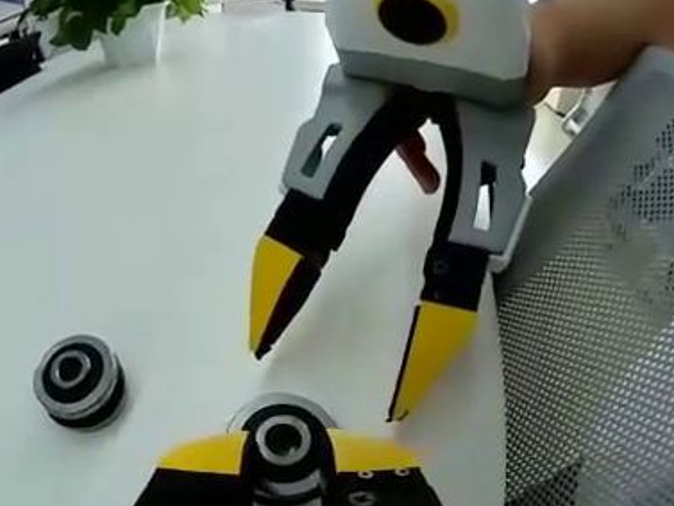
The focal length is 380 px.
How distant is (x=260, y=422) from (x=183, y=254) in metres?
0.125

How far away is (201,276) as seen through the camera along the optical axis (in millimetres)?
200

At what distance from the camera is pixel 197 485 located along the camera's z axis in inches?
2.71

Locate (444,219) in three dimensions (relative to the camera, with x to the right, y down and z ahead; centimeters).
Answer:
(4.0, -1.3, 13.7)

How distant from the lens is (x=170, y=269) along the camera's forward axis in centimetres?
20.2

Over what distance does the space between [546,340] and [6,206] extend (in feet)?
1.385

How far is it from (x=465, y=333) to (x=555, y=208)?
14.6 centimetres

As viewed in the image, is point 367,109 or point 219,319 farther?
point 219,319

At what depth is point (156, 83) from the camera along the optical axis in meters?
0.500

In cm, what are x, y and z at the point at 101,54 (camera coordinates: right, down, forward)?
(-63.1, -55.5, 78.3)

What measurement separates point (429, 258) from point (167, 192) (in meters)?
0.212

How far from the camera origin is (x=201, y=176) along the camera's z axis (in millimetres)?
283

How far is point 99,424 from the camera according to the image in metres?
0.123

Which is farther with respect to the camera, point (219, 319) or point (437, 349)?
point (219, 319)

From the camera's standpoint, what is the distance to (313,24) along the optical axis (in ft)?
3.752

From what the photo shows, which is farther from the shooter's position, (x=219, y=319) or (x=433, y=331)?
(x=219, y=319)

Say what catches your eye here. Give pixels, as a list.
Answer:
- mesh chair [665,362]

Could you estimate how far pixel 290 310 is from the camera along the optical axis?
0.156 m
